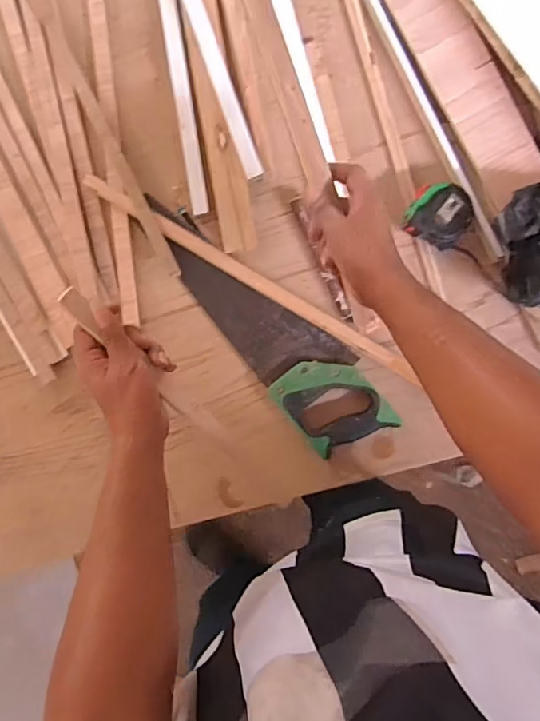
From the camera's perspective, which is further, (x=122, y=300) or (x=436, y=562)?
(x=122, y=300)

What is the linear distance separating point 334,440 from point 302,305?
0.181m

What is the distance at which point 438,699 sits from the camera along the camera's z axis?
278 mm

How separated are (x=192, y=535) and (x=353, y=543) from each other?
0.915 m

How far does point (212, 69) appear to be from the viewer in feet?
2.217

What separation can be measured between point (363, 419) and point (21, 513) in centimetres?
49.7

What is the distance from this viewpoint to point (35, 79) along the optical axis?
686mm

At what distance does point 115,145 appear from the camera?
27.28 inches

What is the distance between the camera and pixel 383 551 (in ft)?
2.009

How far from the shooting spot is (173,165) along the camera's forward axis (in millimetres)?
715

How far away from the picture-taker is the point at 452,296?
722 mm

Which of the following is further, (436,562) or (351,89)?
(351,89)

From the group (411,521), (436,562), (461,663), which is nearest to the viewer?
(461,663)

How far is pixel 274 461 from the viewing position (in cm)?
70.7

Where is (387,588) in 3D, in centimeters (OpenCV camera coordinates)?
(8.5, 17.0, 40.1)

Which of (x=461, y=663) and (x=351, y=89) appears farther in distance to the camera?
(x=351, y=89)

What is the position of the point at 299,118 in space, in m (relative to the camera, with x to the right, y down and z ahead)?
(0.026, -0.236, 0.545)

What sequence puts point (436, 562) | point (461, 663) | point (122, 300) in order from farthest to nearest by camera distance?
point (122, 300) → point (436, 562) → point (461, 663)

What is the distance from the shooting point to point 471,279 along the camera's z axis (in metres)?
0.718

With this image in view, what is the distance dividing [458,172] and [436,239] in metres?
0.082

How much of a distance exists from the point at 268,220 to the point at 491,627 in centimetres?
53.2

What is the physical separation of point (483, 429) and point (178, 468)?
1.391 ft

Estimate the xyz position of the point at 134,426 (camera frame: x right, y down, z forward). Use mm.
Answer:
(-124, 61, 470)
